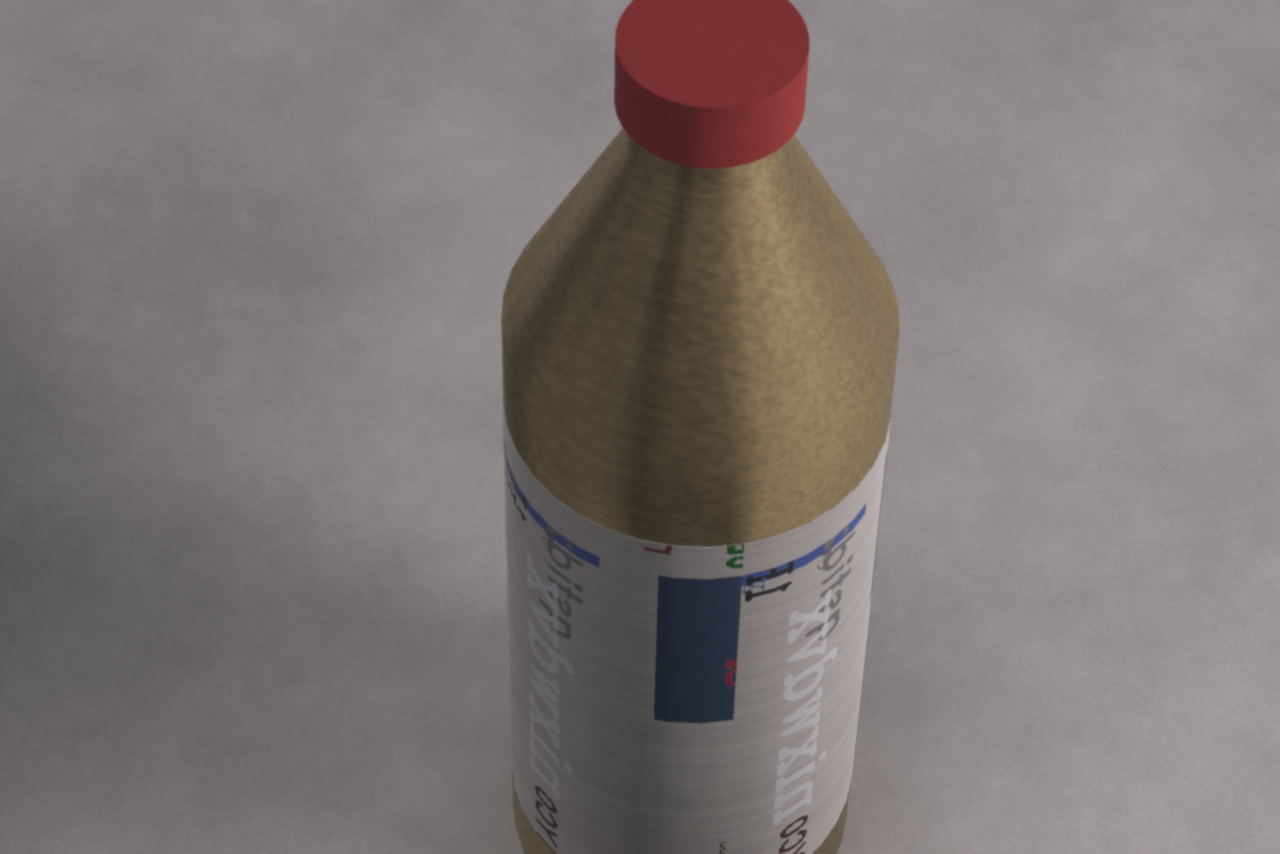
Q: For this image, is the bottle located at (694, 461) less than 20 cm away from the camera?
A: No.
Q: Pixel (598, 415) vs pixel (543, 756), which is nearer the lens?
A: Pixel (598, 415) is closer to the camera.
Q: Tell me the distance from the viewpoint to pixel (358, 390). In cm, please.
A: That's 75.1 cm.
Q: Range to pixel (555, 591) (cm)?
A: It's about 59.2 cm away.
